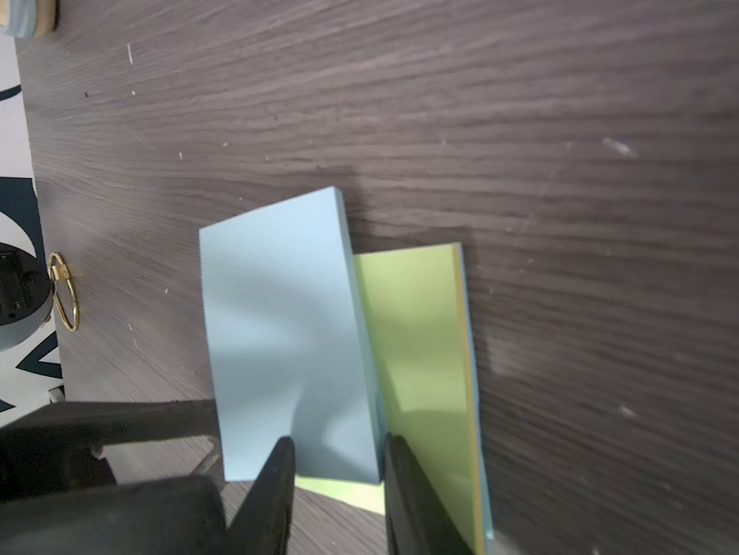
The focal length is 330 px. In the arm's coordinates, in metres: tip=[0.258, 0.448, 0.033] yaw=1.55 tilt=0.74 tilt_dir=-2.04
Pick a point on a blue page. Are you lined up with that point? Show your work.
Blue page: at (296, 384)
Spot straight below the gripper: (348, 452)
Gap right in the image ≈ -0.013 m
Gap up in the image ≈ 0.018 m
Image right, in the arm's axes = (cos(yaw), sin(yaw)) = (cos(1.55), sin(1.55)) = (0.021, 1.000)
Image up, in the arm's axes = (-sin(yaw), cos(yaw)) = (-1.000, 0.021)
Move = gap right × image right + gap up × image up = -0.013 × (0.021, 1.000) + 0.018 × (-1.000, 0.021) = (-0.018, -0.013) m
Target = tip + move = (0.258, 0.448) + (-0.018, -0.013) = (0.240, 0.435) m
Length of the move = √((-0.018)² + (-0.013)²) = 0.022 m
Lined up (within 0.02 m)? 0.022 ≥ 0.02, so no
